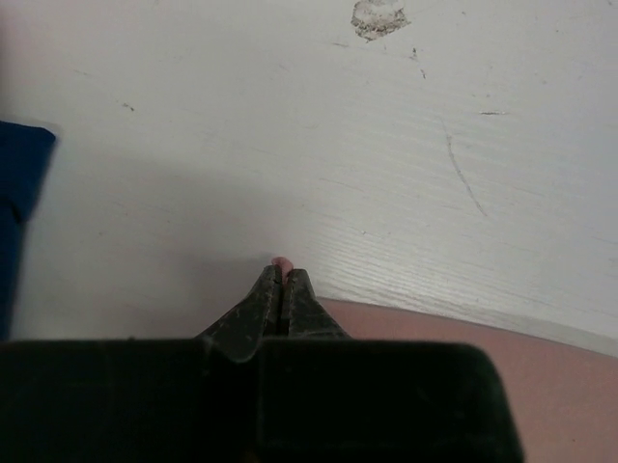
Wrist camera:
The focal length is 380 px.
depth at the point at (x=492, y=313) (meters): 0.166
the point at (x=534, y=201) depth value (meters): 0.170
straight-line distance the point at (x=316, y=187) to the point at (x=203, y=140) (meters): 0.054
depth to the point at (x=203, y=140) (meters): 0.167
